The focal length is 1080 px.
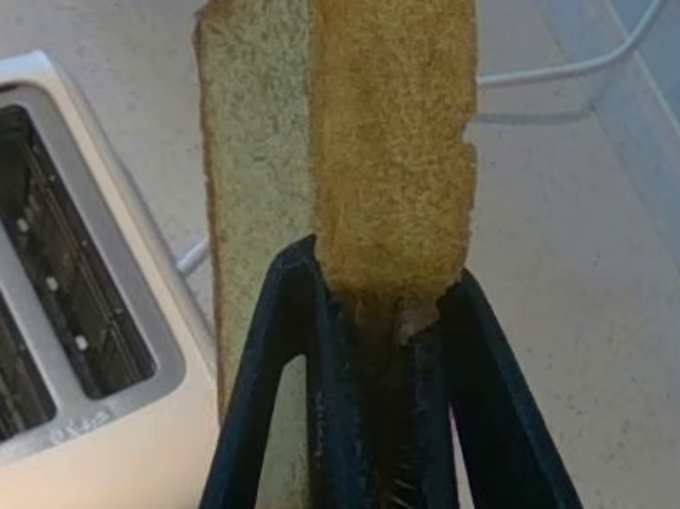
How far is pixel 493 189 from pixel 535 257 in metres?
0.048

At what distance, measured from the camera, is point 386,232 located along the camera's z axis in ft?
0.352

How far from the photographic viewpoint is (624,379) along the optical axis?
0.622m

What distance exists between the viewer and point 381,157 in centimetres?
10.6

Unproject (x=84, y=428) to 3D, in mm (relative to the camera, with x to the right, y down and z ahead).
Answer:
(-90, 61, 369)

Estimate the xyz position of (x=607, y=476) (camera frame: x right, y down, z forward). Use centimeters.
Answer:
(14.3, 12.1, 59.2)

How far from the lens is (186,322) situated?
0.391 m

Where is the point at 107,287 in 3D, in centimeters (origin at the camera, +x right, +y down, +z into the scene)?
(-8.5, 1.2, 38.8)

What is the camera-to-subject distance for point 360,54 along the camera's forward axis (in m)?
0.104

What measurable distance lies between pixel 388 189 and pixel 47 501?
289mm

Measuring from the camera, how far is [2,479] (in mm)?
359

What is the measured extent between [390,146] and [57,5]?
1.871ft

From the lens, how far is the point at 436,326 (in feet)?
0.363

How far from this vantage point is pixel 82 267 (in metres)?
0.391

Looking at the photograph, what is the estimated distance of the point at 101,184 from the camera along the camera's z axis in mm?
409

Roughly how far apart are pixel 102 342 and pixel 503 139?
1.179ft
